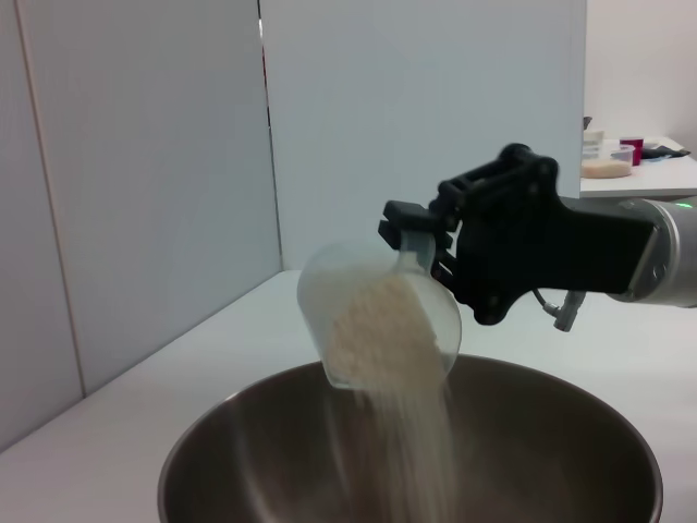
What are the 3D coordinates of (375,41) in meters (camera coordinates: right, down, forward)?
(0.042, -0.273, 0.818)

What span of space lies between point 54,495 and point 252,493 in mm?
162

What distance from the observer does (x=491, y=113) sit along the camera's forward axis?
0.799m

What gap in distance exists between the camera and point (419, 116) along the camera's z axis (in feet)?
2.708

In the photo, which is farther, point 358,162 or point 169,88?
point 358,162

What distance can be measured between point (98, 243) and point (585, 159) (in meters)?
1.692

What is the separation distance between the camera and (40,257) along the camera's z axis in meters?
0.533

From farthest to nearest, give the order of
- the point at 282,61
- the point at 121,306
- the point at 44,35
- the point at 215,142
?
the point at 282,61 > the point at 215,142 > the point at 121,306 > the point at 44,35

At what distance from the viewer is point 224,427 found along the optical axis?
1.189 feet

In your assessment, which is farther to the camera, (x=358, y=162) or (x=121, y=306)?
(x=358, y=162)

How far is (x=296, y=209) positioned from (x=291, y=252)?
6.2 cm

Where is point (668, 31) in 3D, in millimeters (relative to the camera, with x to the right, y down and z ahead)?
(1120, -801, 2295)

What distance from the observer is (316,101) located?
86.0 centimetres

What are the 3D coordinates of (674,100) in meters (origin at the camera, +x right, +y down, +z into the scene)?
(1.164, -0.572, 2.340)

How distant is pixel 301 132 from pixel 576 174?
0.349 m

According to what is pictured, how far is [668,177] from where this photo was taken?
181.6cm

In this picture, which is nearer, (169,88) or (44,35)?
(44,35)

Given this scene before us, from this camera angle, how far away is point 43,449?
502mm

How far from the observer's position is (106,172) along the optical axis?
1.966 ft

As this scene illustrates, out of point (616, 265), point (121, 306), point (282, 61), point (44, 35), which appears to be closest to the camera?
point (616, 265)

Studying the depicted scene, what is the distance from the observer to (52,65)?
537 millimetres

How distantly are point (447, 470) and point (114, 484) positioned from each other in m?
0.224

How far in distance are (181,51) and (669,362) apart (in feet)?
1.824
